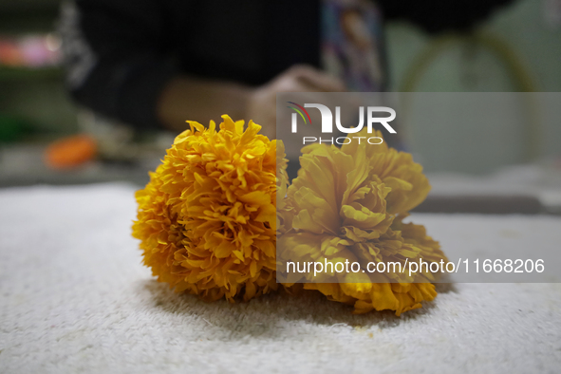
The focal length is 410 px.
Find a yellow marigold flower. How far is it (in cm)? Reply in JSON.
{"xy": [213, 213], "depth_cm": 16.4}
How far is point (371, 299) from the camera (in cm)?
16.8
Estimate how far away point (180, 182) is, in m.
0.17
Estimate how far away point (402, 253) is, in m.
0.17
